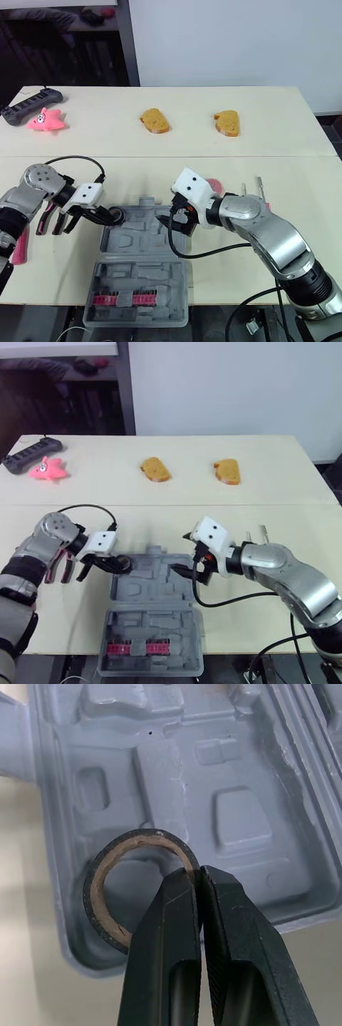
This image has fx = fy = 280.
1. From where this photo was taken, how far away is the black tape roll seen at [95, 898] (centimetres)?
10.2
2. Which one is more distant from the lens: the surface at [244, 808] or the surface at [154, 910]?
surface at [244, 808]
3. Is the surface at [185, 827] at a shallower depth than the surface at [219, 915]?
no
